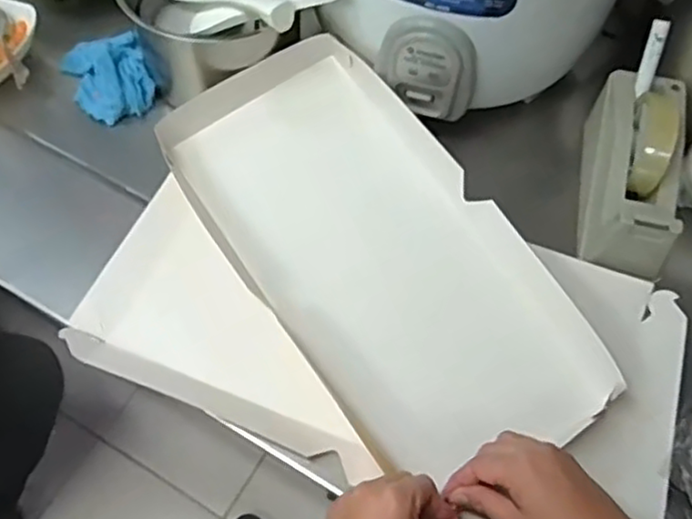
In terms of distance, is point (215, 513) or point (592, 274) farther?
point (215, 513)

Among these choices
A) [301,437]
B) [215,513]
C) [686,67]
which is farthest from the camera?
[215,513]

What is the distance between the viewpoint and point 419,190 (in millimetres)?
660

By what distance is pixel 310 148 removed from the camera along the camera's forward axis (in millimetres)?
694

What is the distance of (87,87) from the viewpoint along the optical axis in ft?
2.50

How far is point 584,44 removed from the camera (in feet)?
2.44

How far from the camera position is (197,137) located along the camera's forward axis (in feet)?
2.33

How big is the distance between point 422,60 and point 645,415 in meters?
0.38

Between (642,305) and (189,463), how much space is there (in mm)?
1010

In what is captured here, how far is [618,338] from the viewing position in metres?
0.63

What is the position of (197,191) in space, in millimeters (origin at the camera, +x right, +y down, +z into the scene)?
(-151, -69, 687)

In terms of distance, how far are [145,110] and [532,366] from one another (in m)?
0.49

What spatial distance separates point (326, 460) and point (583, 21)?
0.51 meters

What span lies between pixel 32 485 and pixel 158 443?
0.25m

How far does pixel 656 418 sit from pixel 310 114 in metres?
0.44

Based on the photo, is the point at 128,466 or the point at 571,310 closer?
the point at 571,310

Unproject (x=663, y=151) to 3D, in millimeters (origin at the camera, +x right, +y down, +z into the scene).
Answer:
(293, -100, 626)

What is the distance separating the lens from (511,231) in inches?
24.60

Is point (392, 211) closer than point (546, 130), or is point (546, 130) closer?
point (392, 211)

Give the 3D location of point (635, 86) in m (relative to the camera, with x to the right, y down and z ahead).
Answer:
(0.296, -0.178, 0.694)

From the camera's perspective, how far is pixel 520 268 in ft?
2.03

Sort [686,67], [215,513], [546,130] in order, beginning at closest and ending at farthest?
[686,67], [546,130], [215,513]

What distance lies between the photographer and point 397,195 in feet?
2.18
